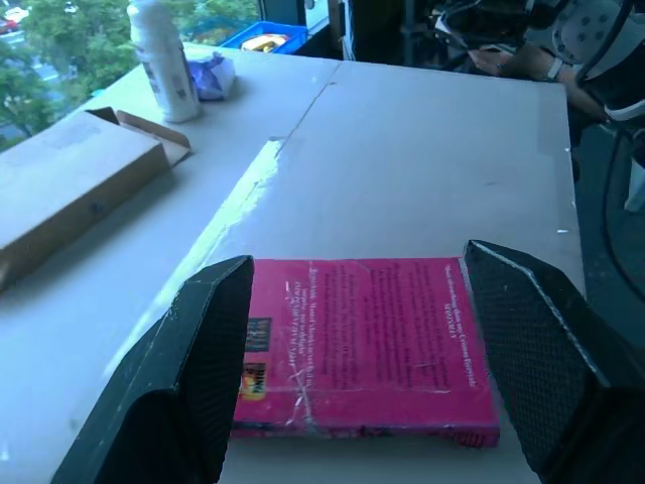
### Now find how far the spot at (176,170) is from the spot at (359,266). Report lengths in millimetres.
288

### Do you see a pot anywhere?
No.

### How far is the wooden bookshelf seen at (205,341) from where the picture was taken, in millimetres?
No wooden bookshelf visible.

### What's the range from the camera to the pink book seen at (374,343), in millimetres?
296

